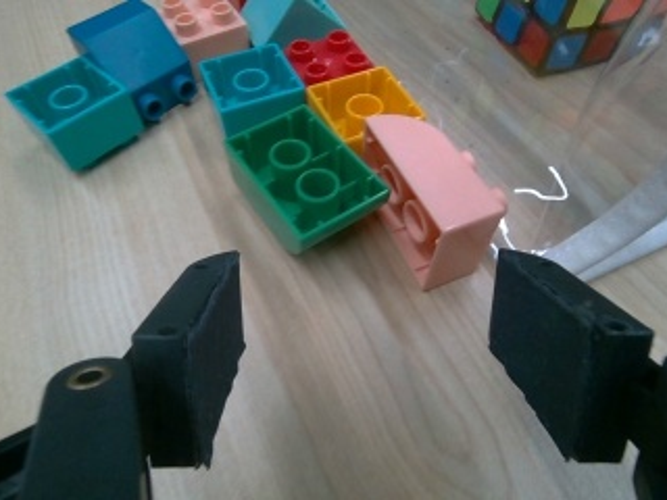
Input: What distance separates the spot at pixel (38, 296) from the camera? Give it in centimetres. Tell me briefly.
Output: The spot at pixel (38, 296) appears at a camera distance of 14.2cm.
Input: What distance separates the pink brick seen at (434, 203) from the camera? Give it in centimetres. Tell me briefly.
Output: The pink brick seen at (434, 203) appears at a camera distance of 12.2cm.
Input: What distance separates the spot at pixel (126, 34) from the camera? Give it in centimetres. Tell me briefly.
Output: The spot at pixel (126, 34) appears at a camera distance of 16.9cm.
